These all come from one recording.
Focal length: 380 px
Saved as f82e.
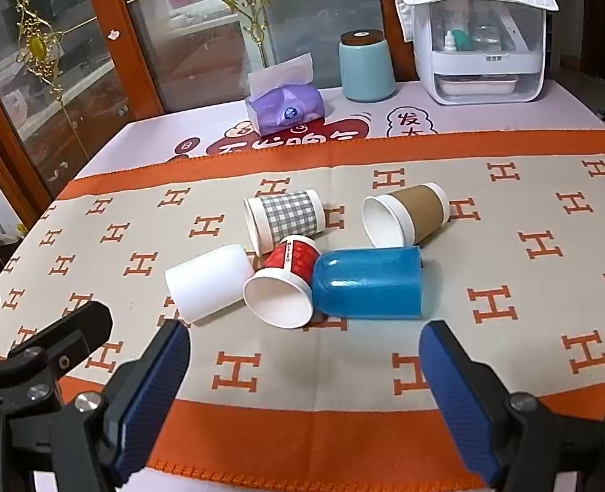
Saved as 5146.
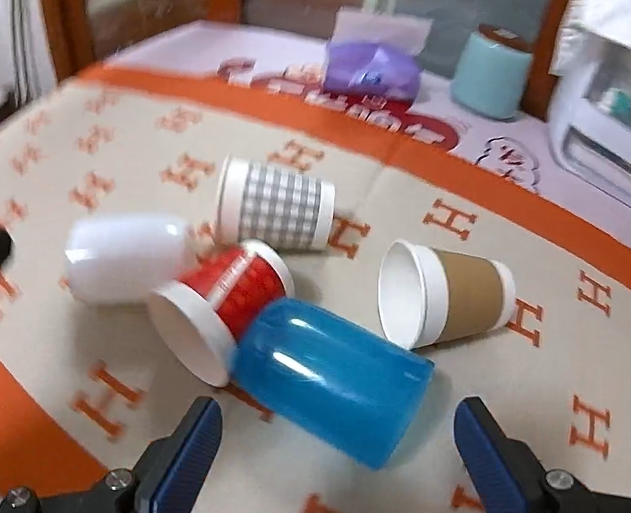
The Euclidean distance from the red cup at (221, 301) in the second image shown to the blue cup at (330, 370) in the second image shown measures 7.0 centimeters.
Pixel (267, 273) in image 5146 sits 23.2 centimeters from the camera.
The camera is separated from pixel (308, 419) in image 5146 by 19.2 centimeters.
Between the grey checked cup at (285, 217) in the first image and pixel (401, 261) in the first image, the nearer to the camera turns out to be pixel (401, 261) in the first image.
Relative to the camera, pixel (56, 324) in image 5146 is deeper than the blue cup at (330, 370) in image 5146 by 5.9 centimeters.
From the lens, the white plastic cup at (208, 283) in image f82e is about 37.8 centimeters away.
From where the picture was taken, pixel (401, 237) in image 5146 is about 33.1 centimeters away.
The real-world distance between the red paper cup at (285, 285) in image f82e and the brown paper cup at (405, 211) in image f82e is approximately 14.5 centimeters.
